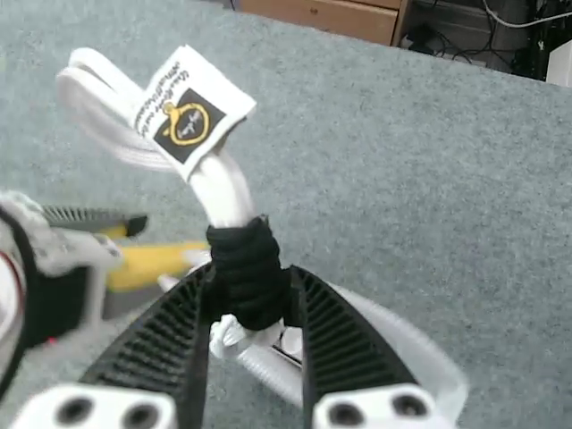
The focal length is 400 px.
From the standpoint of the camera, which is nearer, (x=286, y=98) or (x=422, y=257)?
(x=422, y=257)

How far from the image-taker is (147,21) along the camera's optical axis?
49.1 cm

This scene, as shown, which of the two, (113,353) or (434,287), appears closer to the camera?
(113,353)

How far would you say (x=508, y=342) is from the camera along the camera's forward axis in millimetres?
331

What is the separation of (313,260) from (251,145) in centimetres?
13.6

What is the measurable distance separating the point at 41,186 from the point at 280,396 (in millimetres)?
313

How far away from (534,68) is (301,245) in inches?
42.15

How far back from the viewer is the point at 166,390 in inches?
3.17

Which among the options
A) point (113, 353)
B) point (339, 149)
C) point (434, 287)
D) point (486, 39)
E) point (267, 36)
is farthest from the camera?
point (486, 39)

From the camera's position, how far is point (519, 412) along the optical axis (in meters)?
0.31

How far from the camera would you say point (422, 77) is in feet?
1.41

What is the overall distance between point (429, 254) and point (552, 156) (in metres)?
0.15

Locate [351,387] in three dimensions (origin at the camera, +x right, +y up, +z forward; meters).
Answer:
(0.014, -0.036, 0.083)

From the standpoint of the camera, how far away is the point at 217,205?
0.12 metres

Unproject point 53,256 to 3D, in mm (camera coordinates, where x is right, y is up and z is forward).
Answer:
(-82, -17, 147)

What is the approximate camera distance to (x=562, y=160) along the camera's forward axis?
38.2cm

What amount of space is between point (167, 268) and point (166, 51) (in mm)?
362

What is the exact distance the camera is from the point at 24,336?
0.14 metres

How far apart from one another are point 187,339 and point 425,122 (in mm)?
373

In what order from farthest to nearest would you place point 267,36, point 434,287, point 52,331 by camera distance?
point 267,36
point 434,287
point 52,331

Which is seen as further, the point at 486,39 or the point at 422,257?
the point at 486,39

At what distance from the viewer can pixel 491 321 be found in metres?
0.34

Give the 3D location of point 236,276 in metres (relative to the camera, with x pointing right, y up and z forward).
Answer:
(-0.013, -0.019, 0.117)
